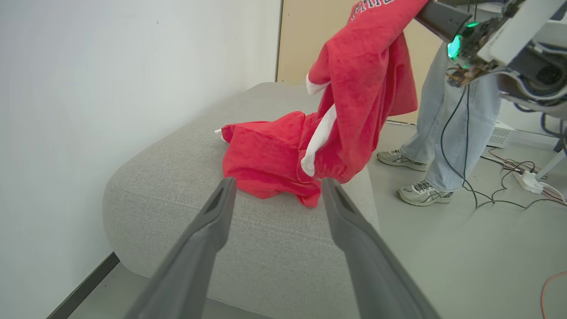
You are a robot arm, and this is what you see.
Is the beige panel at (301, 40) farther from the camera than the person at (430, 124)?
yes
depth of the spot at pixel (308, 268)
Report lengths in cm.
33.3 cm
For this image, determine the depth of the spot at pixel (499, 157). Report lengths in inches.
54.8 in
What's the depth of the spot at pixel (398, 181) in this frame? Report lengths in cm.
105.2 cm
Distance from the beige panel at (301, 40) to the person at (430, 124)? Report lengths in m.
1.022 m
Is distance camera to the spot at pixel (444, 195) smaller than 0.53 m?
no
